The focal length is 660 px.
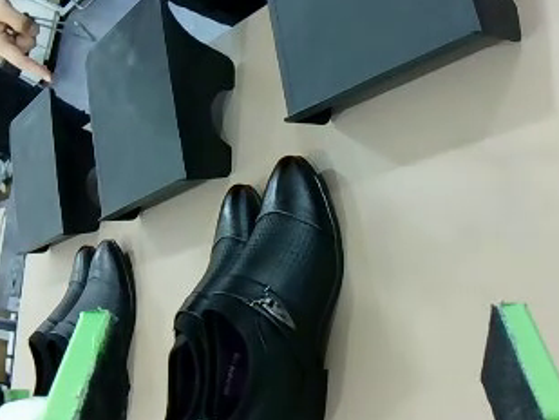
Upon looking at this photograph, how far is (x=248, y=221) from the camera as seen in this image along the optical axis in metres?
0.659

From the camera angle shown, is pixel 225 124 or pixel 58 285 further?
pixel 58 285

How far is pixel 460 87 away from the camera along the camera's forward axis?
0.526 metres

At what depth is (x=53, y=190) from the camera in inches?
40.34

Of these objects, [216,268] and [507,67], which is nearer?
[507,67]

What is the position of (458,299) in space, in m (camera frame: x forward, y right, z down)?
(0.485, 0.136, 0.070)

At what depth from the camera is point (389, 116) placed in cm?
58.5

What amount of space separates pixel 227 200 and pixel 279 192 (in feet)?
0.300

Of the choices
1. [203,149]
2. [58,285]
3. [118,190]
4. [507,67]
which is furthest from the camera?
[58,285]

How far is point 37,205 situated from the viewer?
1.089 meters

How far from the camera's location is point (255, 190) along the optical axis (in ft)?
2.277

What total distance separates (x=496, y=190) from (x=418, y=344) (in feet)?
0.440

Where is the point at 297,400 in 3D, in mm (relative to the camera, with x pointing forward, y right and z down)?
(541, 15, 162)

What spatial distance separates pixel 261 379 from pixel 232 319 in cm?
5.5

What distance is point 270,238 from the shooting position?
593 millimetres

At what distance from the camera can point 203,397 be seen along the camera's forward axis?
557 mm

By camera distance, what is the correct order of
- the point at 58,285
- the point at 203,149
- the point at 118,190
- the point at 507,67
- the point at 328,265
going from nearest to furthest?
the point at 507,67 < the point at 328,265 < the point at 203,149 < the point at 118,190 < the point at 58,285

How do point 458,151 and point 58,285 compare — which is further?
point 58,285

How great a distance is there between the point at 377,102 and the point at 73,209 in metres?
0.593

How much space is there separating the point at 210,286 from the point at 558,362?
32.2 cm

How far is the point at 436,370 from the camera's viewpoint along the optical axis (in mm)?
485

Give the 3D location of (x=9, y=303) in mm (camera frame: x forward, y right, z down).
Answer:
(2186, -954, 344)
